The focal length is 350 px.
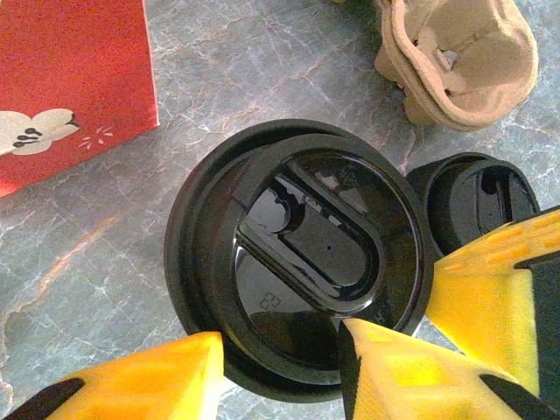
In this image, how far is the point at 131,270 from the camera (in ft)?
0.638

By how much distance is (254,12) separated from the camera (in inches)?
9.30

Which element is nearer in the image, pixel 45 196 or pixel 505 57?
pixel 45 196

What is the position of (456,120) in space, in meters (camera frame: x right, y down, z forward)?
(0.112, -0.056, 0.212)

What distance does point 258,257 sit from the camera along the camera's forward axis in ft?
0.303

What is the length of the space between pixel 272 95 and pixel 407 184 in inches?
5.64

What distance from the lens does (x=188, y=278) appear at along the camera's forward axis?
9.6 centimetres

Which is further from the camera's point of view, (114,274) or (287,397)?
(114,274)

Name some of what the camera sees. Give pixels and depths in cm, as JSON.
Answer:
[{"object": "red bag", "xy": [70, 79], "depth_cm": 12.1}]

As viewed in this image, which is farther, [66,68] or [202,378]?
[66,68]

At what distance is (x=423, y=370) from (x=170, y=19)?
0.235 metres

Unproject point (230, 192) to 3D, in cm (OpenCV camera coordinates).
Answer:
(-1.2, -0.5, 8.9)

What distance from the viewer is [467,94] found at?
0.243m

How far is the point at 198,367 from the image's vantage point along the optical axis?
69 millimetres

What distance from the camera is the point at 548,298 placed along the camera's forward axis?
0.257 feet

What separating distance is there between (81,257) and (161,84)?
112 mm

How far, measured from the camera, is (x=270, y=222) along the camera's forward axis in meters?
0.097
